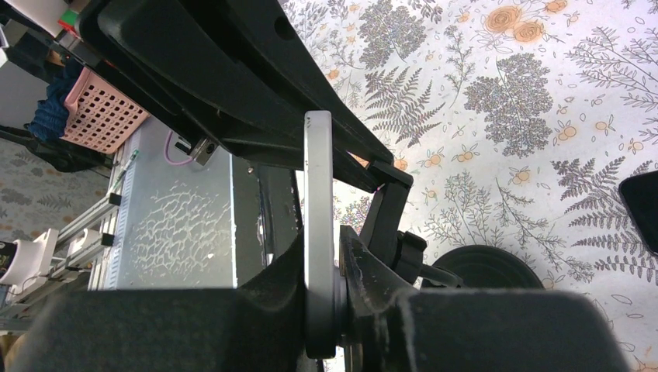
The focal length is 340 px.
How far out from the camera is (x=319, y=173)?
0.089 metres

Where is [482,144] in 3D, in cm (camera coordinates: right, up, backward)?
(16.6, 5.0, -37.0)

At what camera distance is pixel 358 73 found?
517 millimetres

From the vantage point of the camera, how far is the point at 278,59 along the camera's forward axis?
0.428 feet

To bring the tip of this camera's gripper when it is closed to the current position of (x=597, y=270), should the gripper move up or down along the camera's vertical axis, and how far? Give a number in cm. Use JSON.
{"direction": "down", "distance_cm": 4.9}

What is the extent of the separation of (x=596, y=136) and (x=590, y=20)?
0.139 m

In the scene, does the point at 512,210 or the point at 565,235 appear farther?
the point at 512,210

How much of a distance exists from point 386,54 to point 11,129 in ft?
7.642

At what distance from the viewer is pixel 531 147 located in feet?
1.114

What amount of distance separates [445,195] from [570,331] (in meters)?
0.355

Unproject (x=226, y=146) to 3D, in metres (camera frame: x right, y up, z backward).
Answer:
(-0.054, 0.022, -0.171)

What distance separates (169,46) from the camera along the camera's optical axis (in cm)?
10.5

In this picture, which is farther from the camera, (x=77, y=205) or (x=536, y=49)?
(x=77, y=205)

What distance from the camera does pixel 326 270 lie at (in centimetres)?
8.2

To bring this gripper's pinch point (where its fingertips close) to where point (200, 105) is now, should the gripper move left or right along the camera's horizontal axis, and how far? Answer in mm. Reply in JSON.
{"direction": "left", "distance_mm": 55}

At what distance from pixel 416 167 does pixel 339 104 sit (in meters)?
0.274

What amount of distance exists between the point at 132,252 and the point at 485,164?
68.7 cm

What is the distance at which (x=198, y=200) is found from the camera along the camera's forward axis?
2.056 feet

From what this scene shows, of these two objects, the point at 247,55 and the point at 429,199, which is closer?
the point at 247,55

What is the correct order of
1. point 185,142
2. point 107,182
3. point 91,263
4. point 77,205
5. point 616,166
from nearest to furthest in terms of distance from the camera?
point 185,142 < point 616,166 < point 91,263 < point 77,205 < point 107,182

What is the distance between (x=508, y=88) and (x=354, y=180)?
0.304 meters

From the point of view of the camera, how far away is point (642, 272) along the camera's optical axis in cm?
26.1

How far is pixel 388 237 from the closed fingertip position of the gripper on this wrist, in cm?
2.6

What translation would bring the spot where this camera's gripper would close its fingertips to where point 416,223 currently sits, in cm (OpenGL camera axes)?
(9.5, -2.0, -22.8)

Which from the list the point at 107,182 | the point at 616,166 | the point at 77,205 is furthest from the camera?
the point at 107,182

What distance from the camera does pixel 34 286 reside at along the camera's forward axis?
2.711ft

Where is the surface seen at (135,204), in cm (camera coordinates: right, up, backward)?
(-44.8, -3.3, -75.9)
